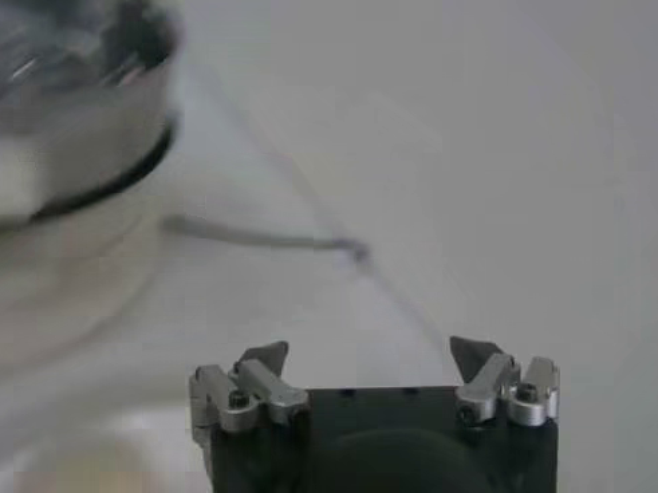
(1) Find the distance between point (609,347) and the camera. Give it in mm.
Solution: Around 340 mm
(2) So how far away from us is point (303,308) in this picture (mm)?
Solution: Around 476 mm
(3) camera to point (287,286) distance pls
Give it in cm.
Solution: Around 49.3 cm
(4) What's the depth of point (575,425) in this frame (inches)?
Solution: Around 14.9 in
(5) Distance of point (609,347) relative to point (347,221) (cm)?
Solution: Around 30.0 cm
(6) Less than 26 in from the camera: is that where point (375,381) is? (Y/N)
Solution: Y
